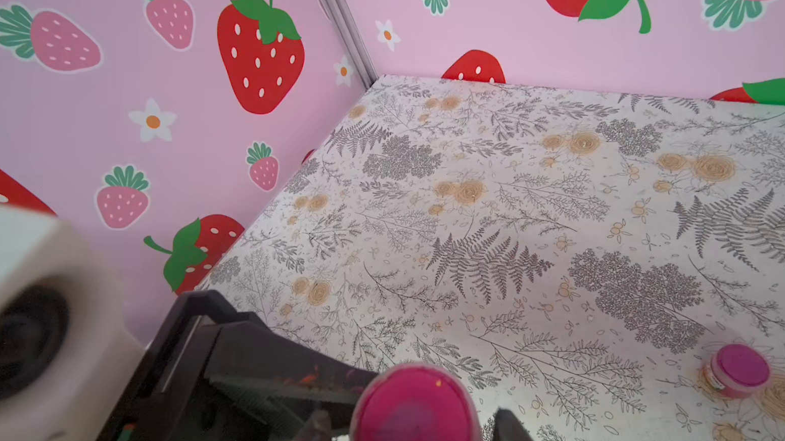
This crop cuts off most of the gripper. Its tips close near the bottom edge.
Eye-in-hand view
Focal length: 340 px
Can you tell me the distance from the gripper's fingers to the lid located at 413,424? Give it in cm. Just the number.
1.6
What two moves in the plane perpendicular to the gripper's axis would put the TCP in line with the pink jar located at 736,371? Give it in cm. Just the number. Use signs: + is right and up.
26.0, -12.0
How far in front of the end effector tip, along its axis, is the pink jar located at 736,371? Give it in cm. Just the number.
13.8
